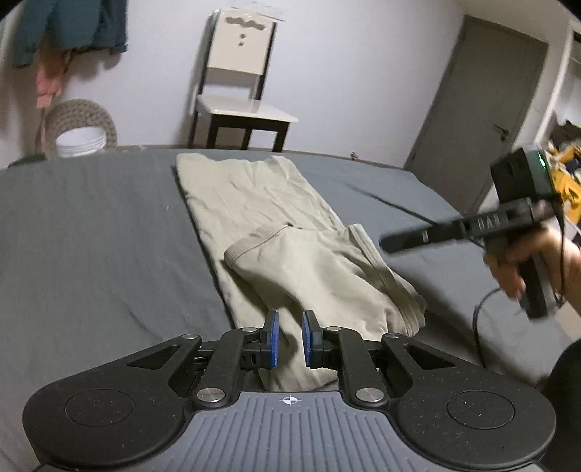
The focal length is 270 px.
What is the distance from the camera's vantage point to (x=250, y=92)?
4.496 ft

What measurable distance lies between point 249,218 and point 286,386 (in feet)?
0.71

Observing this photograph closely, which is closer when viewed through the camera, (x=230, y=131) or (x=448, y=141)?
(x=230, y=131)

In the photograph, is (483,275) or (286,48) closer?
(483,275)

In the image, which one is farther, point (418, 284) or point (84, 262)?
point (418, 284)

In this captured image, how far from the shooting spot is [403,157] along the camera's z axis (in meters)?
2.35

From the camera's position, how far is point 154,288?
0.794 ft

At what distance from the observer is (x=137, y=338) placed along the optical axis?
0.20 m

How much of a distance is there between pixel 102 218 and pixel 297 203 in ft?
0.89

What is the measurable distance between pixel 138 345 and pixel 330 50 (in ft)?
6.04

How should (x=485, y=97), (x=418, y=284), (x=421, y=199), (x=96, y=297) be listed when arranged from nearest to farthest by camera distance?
(x=96, y=297), (x=418, y=284), (x=421, y=199), (x=485, y=97)

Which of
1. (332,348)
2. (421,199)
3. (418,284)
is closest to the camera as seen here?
(332,348)

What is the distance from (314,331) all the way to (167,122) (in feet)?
5.17

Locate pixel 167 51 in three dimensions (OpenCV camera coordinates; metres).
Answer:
(-0.611, -1.016, 1.019)

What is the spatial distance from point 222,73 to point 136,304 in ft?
4.64

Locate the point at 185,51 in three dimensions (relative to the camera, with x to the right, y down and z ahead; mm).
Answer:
(-529, -1035, 1063)

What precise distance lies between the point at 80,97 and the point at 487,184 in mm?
2762

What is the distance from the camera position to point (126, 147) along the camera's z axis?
1.28m

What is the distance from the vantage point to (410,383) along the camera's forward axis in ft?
0.21

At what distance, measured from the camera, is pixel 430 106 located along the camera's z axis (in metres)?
2.03

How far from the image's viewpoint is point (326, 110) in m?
1.70

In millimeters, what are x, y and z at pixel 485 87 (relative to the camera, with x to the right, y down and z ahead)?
(1625, -1361, 1516)

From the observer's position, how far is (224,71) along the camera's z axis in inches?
47.45
